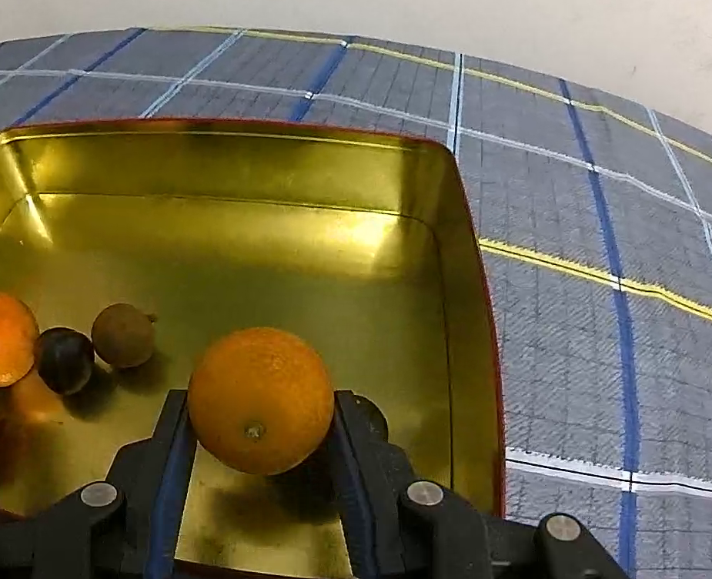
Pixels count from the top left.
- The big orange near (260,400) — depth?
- Looks like 97 mm.
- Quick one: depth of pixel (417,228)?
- 232 mm, roughly.
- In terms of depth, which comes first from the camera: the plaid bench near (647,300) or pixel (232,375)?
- Pretty sure it's pixel (232,375).
